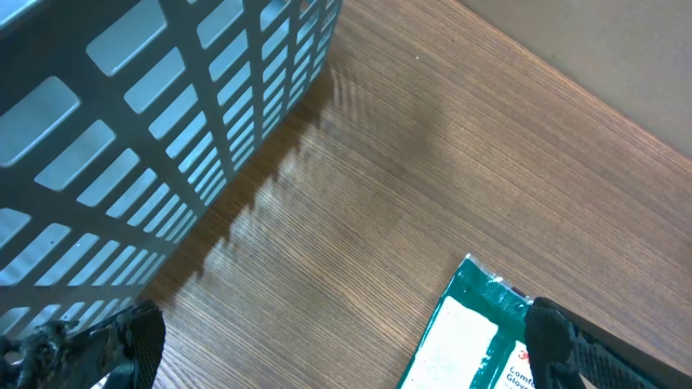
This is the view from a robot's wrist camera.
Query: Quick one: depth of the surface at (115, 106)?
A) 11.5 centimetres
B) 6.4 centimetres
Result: A
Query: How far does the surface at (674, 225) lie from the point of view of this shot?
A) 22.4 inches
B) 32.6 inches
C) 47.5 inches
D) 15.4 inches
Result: D
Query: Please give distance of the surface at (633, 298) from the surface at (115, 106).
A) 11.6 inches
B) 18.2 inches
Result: B
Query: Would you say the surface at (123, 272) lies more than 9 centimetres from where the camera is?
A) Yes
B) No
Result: A
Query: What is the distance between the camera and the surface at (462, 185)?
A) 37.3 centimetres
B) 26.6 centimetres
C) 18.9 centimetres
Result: A
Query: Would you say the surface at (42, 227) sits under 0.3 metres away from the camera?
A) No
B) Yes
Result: B
